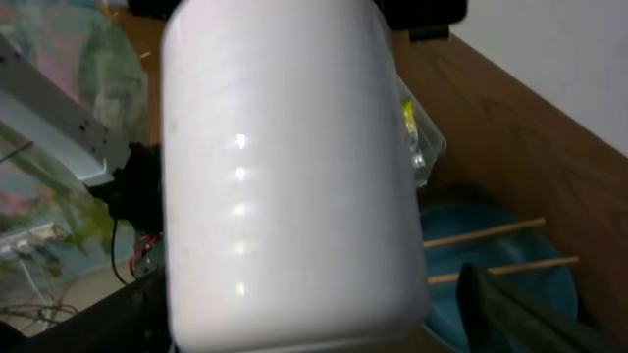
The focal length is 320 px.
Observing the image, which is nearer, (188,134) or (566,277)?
(188,134)

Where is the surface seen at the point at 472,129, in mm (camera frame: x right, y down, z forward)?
(306, -85, 601)

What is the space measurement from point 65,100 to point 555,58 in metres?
0.776

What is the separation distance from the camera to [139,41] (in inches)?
33.31

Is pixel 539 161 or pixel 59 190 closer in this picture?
pixel 539 161

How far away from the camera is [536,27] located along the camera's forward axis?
59.8 centimetres

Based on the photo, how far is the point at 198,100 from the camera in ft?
0.229

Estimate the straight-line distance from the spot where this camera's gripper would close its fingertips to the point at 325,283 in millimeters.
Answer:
42

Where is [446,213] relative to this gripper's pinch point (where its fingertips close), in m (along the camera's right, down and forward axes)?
(0.193, 0.020, 0.357)

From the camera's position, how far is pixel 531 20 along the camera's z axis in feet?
1.972

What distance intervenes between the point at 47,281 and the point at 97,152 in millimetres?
1484

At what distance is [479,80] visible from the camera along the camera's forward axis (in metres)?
0.690

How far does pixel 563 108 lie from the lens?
59.8 centimetres

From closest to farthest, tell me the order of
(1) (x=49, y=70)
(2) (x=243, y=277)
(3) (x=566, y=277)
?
1. (2) (x=243, y=277)
2. (3) (x=566, y=277)
3. (1) (x=49, y=70)

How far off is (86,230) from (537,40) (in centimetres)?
160.8

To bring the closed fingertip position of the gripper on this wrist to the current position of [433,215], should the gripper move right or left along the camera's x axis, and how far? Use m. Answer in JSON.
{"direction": "right", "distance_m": 0.173}

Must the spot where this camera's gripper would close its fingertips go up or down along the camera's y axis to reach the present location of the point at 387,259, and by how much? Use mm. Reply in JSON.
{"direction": "up", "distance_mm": 19}

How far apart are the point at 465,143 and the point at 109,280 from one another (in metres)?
1.591

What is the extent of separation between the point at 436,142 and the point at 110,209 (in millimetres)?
470

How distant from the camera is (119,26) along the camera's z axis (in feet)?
2.674

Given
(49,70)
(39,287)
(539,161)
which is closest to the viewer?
(539,161)

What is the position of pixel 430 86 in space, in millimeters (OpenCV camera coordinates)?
(262, -194, 696)

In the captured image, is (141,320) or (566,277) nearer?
(141,320)

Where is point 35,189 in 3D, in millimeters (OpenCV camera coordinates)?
(-963, 52, 1103)

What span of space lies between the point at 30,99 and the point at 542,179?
2.289 ft

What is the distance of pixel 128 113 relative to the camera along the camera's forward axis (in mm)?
972

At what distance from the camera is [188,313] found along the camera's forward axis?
0.064 m
